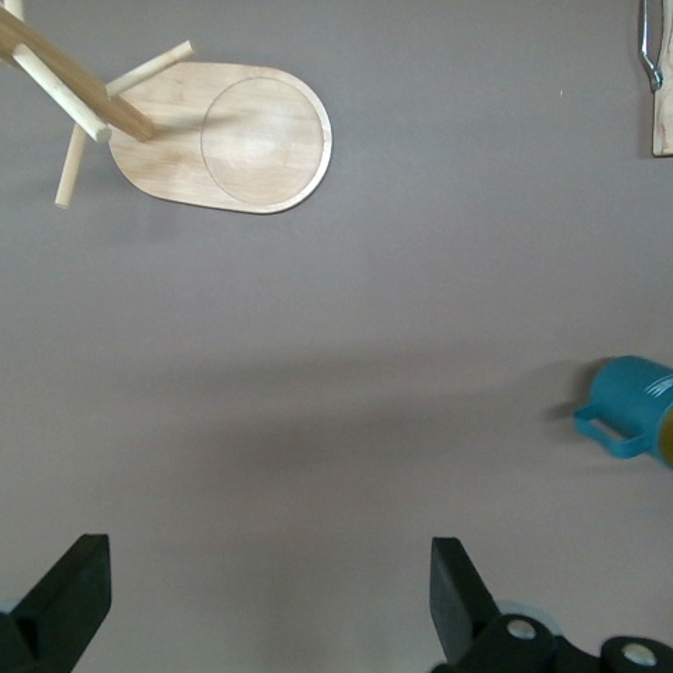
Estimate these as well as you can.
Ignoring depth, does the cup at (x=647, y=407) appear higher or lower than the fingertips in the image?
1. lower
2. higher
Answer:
2
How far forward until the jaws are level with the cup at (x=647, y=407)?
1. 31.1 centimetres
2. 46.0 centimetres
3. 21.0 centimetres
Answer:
1
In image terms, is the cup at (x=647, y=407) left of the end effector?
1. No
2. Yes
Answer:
1
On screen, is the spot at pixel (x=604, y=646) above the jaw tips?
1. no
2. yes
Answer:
1
